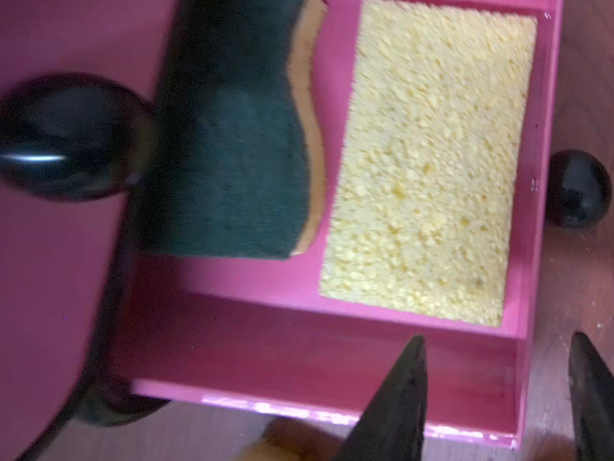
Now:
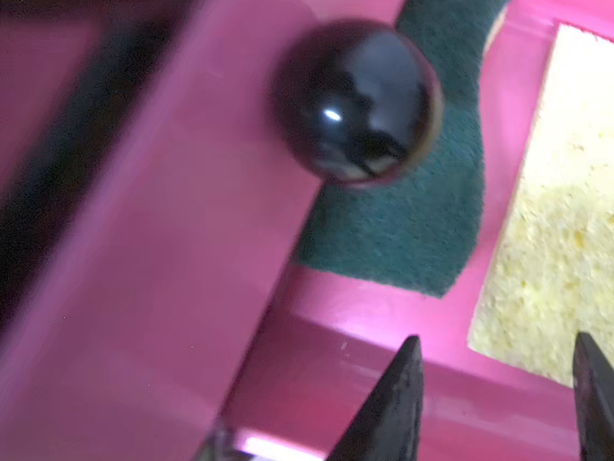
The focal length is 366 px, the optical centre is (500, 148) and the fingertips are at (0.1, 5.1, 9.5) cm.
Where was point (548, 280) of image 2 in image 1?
[376, 229]
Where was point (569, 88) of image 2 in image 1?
[376, 56]
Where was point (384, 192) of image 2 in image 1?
[222, 184]
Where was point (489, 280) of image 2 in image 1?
[329, 238]
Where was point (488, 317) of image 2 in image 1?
[331, 267]
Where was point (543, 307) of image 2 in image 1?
[374, 252]
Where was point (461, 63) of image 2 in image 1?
[266, 58]
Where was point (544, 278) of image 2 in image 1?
[373, 228]
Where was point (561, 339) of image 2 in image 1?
[395, 275]
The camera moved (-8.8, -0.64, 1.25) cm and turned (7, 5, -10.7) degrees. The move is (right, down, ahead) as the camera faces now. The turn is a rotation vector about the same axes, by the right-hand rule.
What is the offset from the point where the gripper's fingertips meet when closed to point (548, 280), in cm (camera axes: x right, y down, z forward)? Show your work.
Match in image 1: (376, 229)
Lens distortion: small
Corrected for the turn = (376, 229) rotated by (-7, -5, 10.7) degrees = (316, 251)
Shift in x = 316 − 548 = -232 px
Pixels from centre = 316 − 500 = -184 px
Depth = (focal length × move right − pixels from centre × move ahead) / shift = (366 × (-8.8) − (-184) × 1.25) / (-232) = (-3220.8 − (-230)) / (-232) = -2990.8 / (-232) = 12.9 cm
Right of the camera ≈ 1.7 cm
Down from the camera ≈ 4.3 cm
From the fingertips = (right, down, depth) − fingertips = (1.7, 4.3, 12.9) − (0.1, 5.1, 9.5) = (1.6, -0.8, 3.4) cm
Between the fingers? no
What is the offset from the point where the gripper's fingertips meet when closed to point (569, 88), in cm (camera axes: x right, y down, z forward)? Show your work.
Match in image 1: (376, 56)
Lens distortion: small
Corrected for the turn = (376, 56) rotated by (-7, -5, 10.7) degrees = (359, 76)
Shift in x = 359 − 569 = -210 px
Pixels from centre = 359 − 500 = -141 px
Depth = (focal length × move right − pixels from centre × move ahead) / shift = (366 × (-8.8) − (-141) × 1.25) / (-210) = (-3220.8 − (-176.25)) / (-210) = -3044.55 / (-210) = 14.5 cm
Right of the camera ≈ 2.8 cm
Down from the camera ≈ -2.2 cm
From the fingertips = (right, down, depth) − fingertips = (2.8, -2.2, 14.5) − (0.1, 5.1, 9.5) = (2.7, -7.3, 5.0) cm
Between the fingers? no
